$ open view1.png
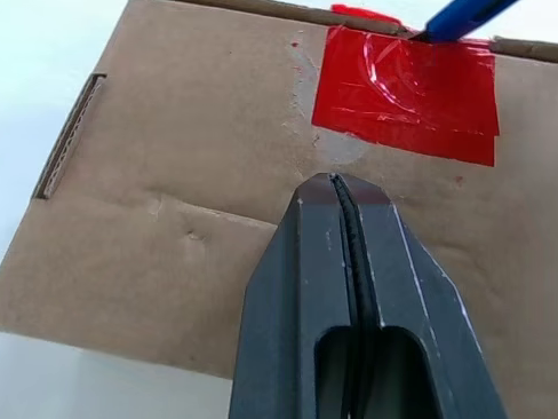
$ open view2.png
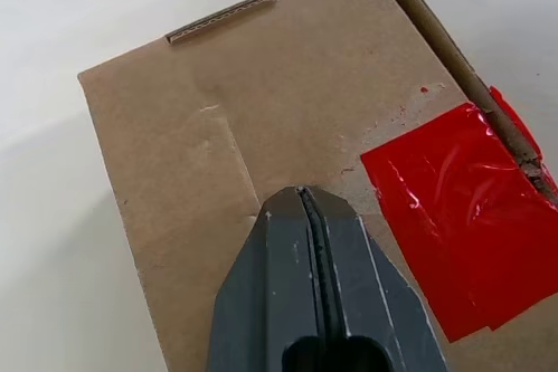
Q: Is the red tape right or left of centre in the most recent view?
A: right
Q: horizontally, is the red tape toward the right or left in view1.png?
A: right
